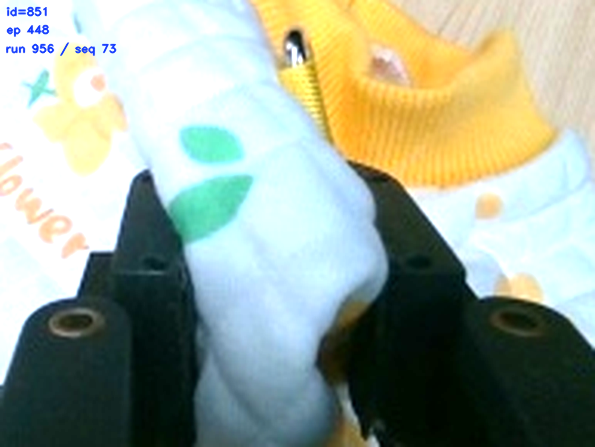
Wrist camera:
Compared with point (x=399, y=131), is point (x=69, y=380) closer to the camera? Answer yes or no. Yes.
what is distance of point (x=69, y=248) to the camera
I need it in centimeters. 9.7
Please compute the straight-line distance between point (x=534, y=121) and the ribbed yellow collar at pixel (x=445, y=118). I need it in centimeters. 2.3
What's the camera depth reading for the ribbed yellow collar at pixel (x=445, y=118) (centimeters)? 13.0
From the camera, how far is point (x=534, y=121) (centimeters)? 14.1
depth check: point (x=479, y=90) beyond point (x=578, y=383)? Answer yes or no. Yes.
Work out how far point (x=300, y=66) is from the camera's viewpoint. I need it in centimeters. 12.8
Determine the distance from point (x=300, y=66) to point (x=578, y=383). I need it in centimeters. 7.9
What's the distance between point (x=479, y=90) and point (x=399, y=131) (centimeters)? 1.6
